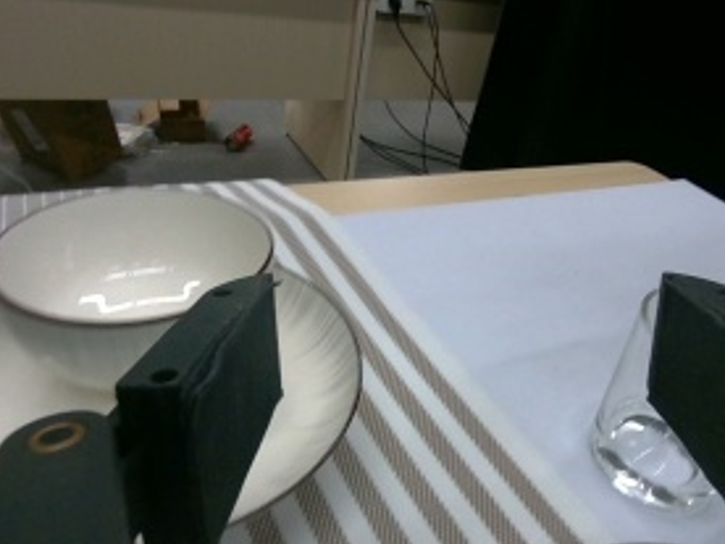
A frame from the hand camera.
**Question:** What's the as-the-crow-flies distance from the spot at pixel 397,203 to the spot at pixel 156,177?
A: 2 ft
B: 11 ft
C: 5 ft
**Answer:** C

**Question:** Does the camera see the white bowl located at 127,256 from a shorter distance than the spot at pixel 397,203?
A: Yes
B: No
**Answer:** A

